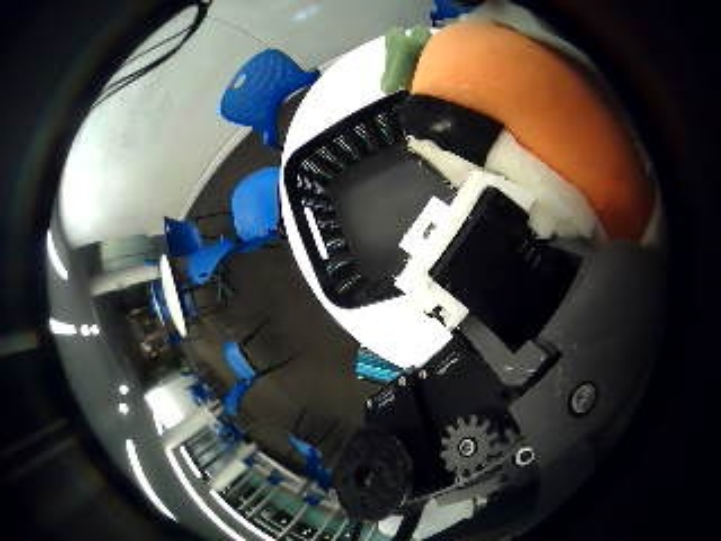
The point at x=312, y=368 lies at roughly one hundred sixty-one centimetres from the camera.
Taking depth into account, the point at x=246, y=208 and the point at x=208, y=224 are one hundred eighty-three centimetres apart.
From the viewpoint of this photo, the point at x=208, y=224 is one hundred ninety-five centimetres away.
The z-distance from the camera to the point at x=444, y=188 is twenty-nine centimetres.
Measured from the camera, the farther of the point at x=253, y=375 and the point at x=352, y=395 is the point at x=352, y=395.
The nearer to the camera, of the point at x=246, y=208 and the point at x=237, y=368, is the point at x=246, y=208.
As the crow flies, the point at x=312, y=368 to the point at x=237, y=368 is eighty-two centimetres.
